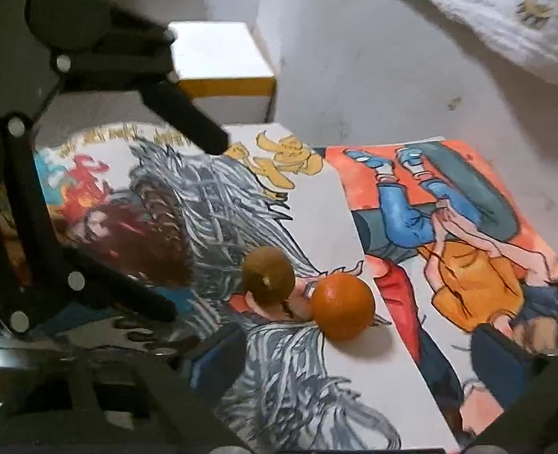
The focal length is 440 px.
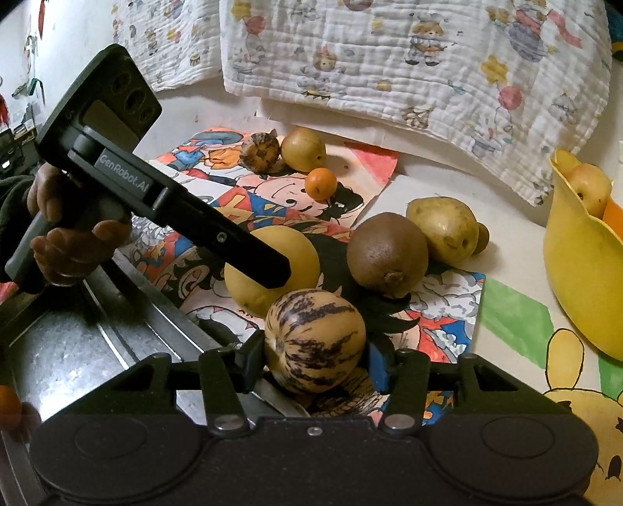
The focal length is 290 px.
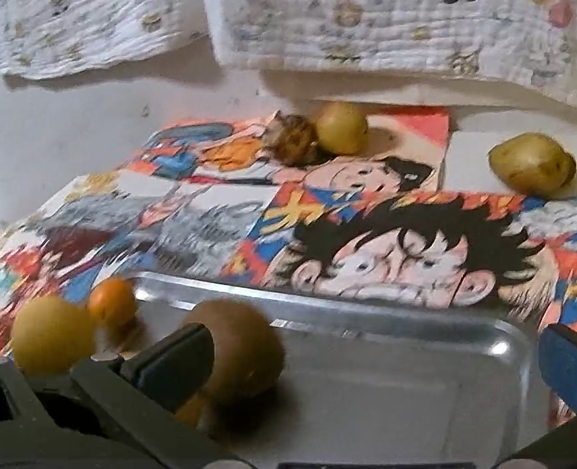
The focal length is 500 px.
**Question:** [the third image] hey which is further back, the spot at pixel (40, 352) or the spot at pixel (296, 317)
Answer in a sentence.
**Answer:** Between the spot at pixel (40, 352) and the spot at pixel (296, 317), the more distant from the lens is the spot at pixel (296, 317).

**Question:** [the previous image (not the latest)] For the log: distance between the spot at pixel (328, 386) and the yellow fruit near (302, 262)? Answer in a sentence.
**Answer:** Going straight from the spot at pixel (328, 386) to the yellow fruit near (302, 262) covers 0.076 meters.

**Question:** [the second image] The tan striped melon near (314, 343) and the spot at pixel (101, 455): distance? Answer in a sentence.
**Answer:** From the tan striped melon near (314, 343) to the spot at pixel (101, 455) it is 0.084 meters.

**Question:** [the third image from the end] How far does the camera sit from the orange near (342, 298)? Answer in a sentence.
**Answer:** The orange near (342, 298) is at a depth of 0.215 meters.

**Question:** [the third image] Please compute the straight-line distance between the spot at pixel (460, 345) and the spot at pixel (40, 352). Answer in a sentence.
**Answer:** The distance separating the spot at pixel (460, 345) and the spot at pixel (40, 352) is roughly 0.234 meters.

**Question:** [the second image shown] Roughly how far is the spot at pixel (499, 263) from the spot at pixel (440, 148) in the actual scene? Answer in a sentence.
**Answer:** The vector from the spot at pixel (499, 263) to the spot at pixel (440, 148) has a length of 0.152 meters.

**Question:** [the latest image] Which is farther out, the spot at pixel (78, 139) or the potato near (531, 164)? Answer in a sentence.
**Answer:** Of the spot at pixel (78, 139) and the potato near (531, 164), the camera is farther from the spot at pixel (78, 139).

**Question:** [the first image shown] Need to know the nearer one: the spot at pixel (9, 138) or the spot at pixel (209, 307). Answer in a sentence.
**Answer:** Of the spot at pixel (9, 138) and the spot at pixel (209, 307), the camera is closer to the spot at pixel (9, 138).

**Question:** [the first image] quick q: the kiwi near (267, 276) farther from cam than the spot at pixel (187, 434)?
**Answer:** Yes

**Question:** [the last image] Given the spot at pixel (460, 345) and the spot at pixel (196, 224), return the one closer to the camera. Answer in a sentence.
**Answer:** Between the spot at pixel (460, 345) and the spot at pixel (196, 224), the one closer to the camera is the spot at pixel (460, 345).

